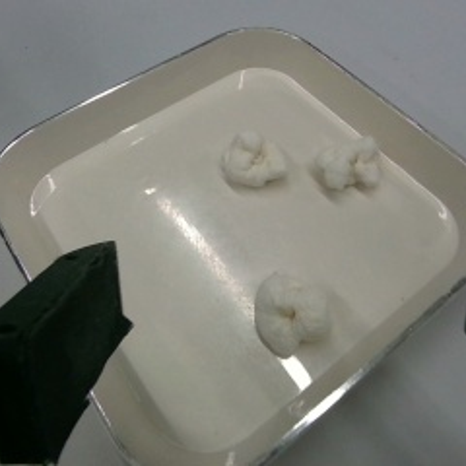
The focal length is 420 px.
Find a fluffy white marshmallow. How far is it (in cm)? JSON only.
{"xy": [255, 166], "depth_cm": 16.6}
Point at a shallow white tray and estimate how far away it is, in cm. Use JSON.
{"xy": [109, 175], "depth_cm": 17.8}
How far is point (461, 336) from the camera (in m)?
0.143
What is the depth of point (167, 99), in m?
0.196
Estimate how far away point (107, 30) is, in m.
0.232
